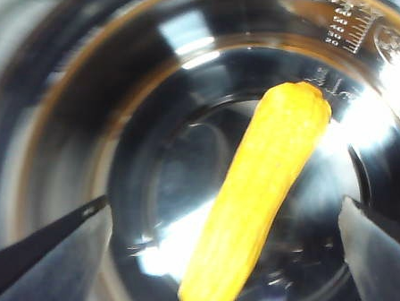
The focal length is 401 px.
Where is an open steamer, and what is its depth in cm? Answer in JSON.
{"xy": [41, 139], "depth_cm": 18.9}
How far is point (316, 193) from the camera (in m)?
0.245
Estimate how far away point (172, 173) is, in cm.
25.4
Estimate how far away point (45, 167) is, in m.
0.191
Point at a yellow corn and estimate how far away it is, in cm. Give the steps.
Pixel: (256, 196)
Edges: (221, 187), (274, 215)
Apparent size = sqrt((274 - 221)^2 + (215 - 187)^2) = 60 px
True size: about 3.0 cm
Depth = focal length * true size / apparent size = 401 * 3.0 / 60 = 20.1 cm
